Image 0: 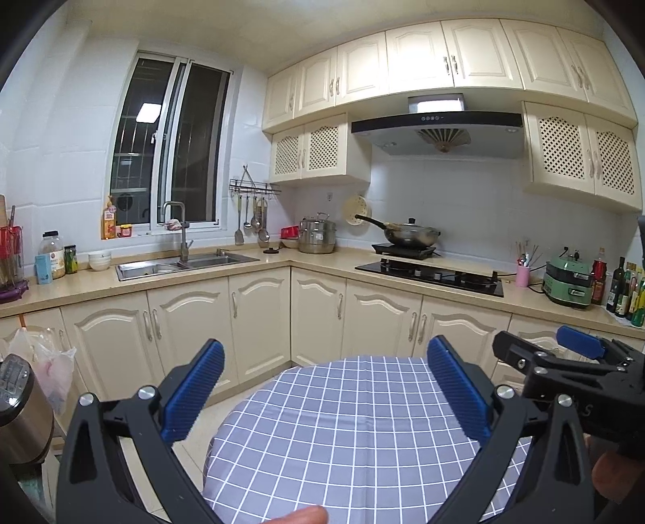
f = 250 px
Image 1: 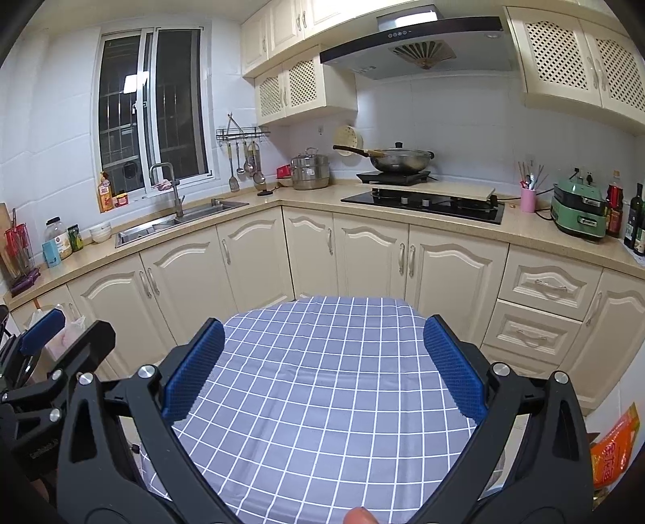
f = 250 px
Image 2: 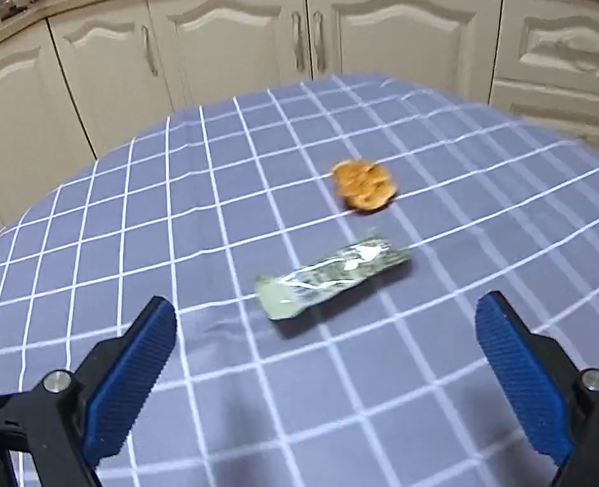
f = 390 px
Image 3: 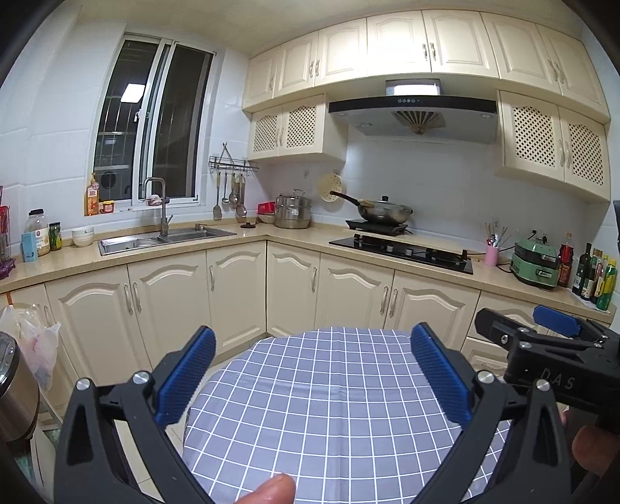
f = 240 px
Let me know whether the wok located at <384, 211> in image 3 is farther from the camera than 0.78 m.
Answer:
Yep.
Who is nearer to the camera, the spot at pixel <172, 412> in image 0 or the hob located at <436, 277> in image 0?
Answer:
The spot at pixel <172, 412> in image 0.
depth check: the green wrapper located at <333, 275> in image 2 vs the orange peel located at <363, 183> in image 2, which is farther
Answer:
The orange peel.
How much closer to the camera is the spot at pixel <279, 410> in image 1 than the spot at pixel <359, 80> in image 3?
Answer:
0.79 m.
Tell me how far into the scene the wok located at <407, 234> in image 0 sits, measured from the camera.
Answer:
About 1.26 m.
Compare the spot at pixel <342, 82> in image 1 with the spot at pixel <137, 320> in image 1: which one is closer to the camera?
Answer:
The spot at pixel <137, 320> in image 1.
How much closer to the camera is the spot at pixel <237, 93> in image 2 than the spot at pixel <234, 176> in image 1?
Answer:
0.90 m.
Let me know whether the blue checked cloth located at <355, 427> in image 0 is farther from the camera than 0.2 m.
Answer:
Yep.
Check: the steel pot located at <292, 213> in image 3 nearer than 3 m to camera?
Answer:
Yep.
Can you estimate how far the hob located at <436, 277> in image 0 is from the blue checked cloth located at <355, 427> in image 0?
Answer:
About 0.88 m.
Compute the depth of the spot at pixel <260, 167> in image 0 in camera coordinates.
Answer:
About 1.86 m.
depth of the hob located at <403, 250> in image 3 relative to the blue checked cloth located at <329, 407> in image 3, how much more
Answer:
About 0.76 m.
